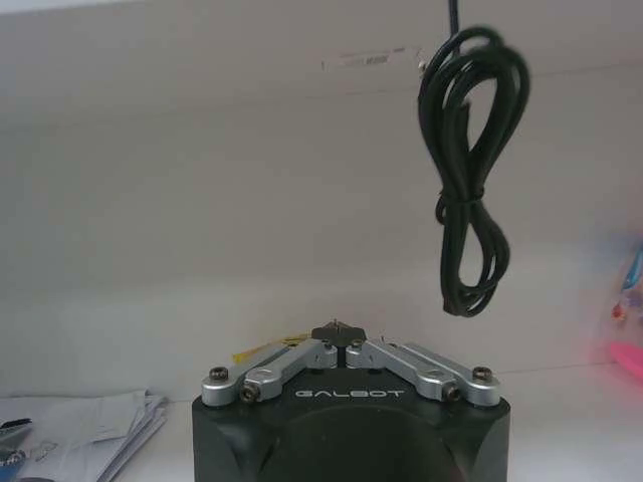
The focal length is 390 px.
depth check: the point at (288, 66) vs the point at (391, 297), which is farther the point at (391, 297)
At what distance from the camera does the point at (428, 336) appear? (Unit: centimeters) 45.0 cm
So how far away from us is the point at (533, 329) in this picture? (Unit: centimeters) 44.6 cm
